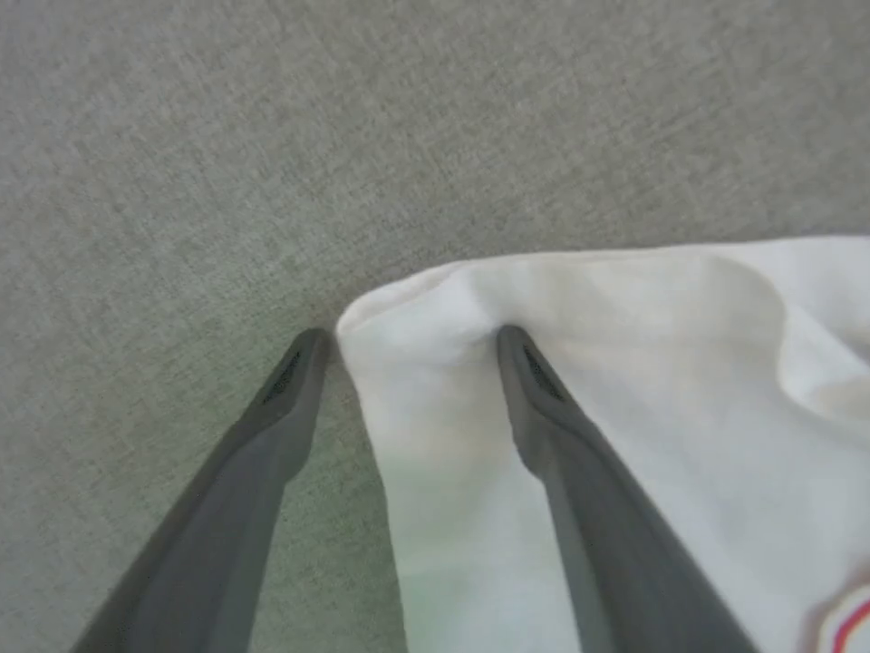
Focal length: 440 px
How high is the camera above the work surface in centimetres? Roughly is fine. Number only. 9
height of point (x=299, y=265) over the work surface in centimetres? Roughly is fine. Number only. 0
